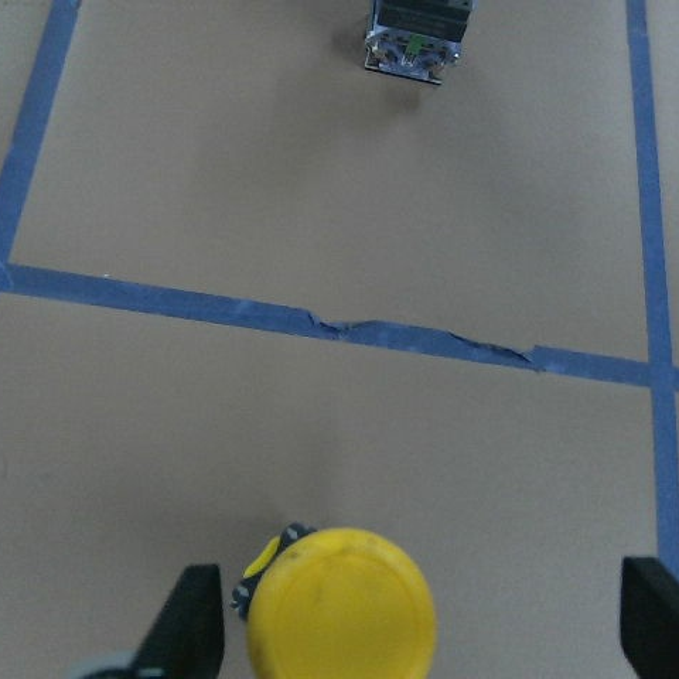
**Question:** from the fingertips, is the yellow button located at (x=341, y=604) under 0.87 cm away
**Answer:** no

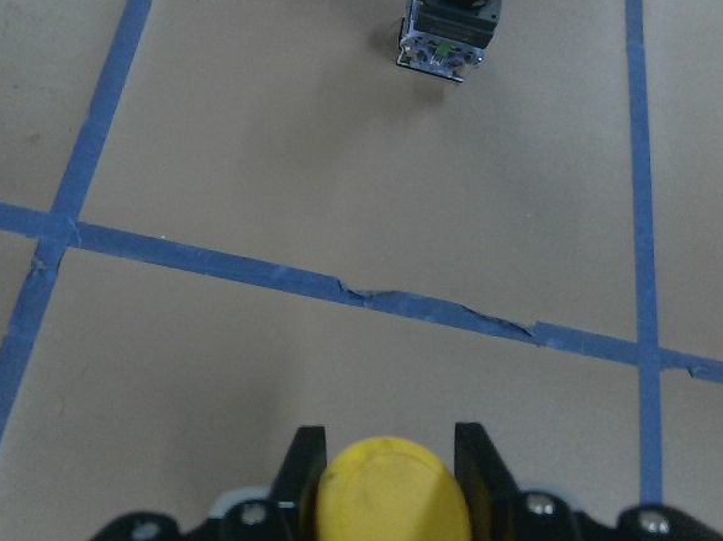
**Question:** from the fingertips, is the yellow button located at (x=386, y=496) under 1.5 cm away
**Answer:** no

